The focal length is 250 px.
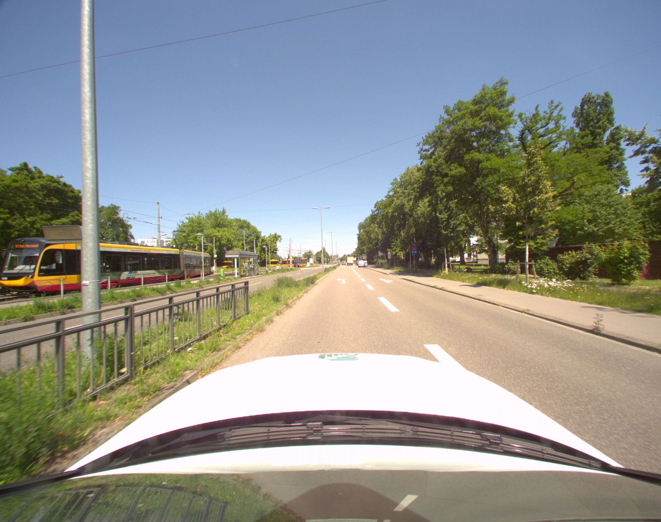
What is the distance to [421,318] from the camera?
6.44 metres

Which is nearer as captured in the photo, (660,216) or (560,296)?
(560,296)

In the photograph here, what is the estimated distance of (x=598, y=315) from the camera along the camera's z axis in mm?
6084

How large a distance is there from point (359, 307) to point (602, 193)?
94.4 ft

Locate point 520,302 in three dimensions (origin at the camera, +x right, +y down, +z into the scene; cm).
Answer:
(605, 140, 808)

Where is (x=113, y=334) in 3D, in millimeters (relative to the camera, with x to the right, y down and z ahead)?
(-2553, 853, 2847)

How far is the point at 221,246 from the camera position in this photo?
78.0 meters

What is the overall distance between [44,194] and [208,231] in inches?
1631

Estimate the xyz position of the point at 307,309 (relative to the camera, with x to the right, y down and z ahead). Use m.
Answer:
(-0.88, 1.59, 8.06)

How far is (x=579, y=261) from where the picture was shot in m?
13.4

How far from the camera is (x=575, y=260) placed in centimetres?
1350

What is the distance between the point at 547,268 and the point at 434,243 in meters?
18.4

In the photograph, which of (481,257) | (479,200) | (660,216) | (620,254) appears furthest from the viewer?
(481,257)

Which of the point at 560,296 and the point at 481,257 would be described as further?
the point at 481,257

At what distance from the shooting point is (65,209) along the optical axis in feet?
124

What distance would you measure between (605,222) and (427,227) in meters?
16.0

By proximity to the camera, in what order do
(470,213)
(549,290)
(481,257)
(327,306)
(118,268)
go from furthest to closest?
(481,257) > (470,213) > (118,268) > (549,290) > (327,306)

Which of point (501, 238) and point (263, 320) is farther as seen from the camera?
point (501, 238)

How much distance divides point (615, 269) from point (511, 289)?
15.6 ft

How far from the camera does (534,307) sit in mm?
7276

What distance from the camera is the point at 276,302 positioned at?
27.9 feet

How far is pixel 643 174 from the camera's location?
14.5 m

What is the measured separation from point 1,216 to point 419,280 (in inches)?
1736
